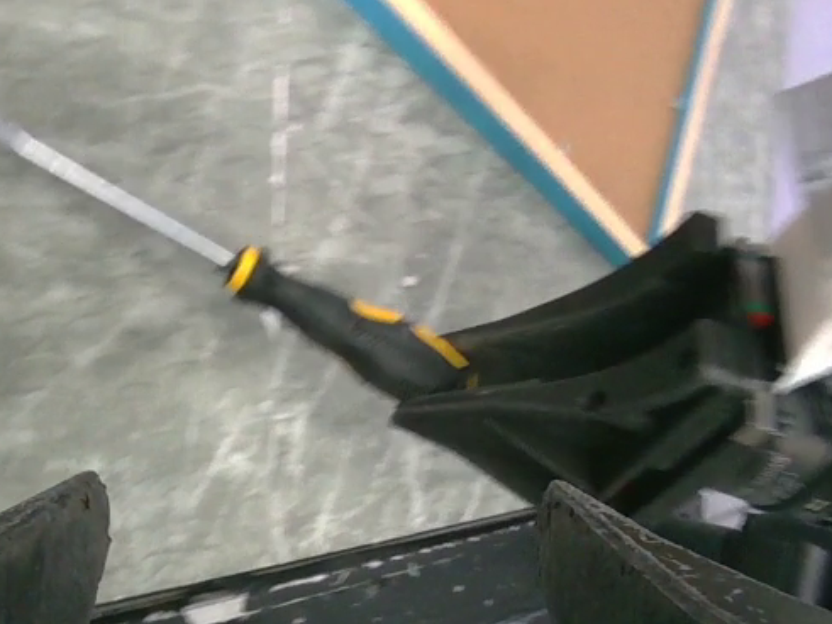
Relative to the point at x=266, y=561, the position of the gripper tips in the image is higher.
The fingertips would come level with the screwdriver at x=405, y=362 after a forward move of 10.3 centimetres.
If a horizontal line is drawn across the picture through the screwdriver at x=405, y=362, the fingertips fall below it.
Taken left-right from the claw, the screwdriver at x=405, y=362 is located 2.5 centimetres right.
